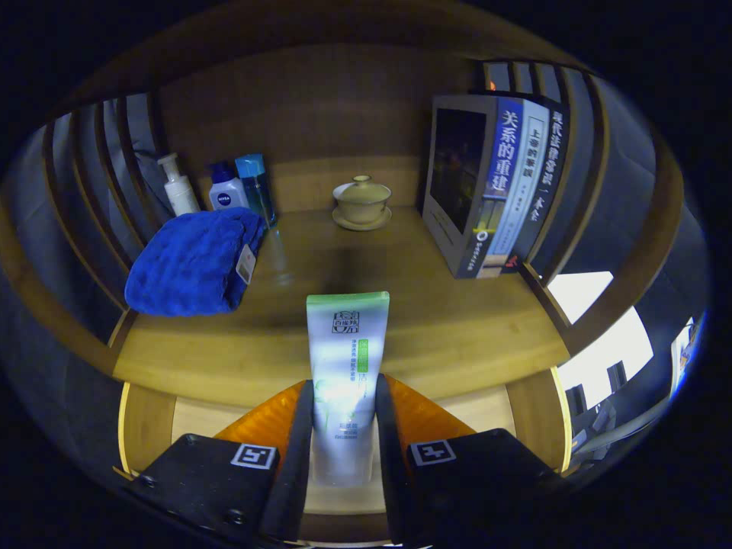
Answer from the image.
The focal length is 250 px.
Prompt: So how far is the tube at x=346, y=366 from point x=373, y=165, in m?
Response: 0.363 metres.

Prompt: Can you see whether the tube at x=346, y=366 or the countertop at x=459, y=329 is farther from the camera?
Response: The countertop.

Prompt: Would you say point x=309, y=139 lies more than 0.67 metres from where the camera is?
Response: No.

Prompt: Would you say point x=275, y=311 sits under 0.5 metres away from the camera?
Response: Yes.

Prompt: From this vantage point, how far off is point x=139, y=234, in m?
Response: 0.240 metres.

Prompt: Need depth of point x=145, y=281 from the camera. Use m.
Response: 0.209 metres.

